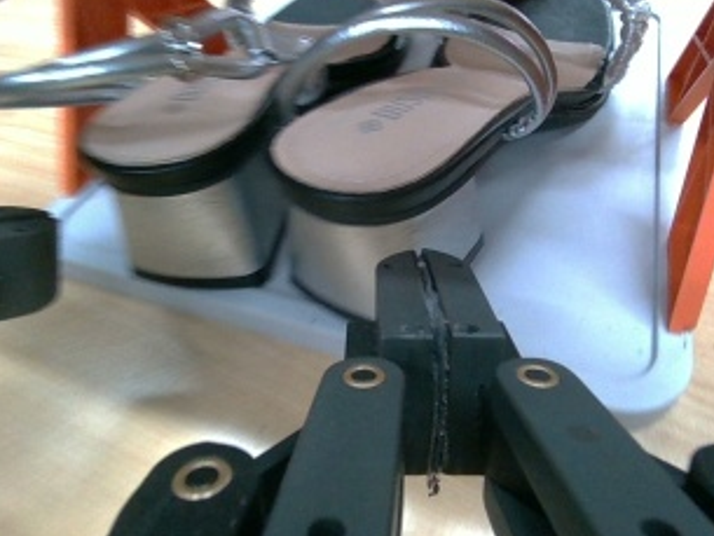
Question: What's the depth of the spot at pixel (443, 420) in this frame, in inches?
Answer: 3.0 in

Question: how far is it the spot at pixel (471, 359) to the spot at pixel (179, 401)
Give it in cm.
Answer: 11.7 cm

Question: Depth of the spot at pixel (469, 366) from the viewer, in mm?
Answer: 76 mm

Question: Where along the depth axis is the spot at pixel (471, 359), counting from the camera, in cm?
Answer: 7.6 cm

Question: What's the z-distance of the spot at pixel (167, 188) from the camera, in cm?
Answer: 14.4 cm

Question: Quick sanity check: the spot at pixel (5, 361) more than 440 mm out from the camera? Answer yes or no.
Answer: no

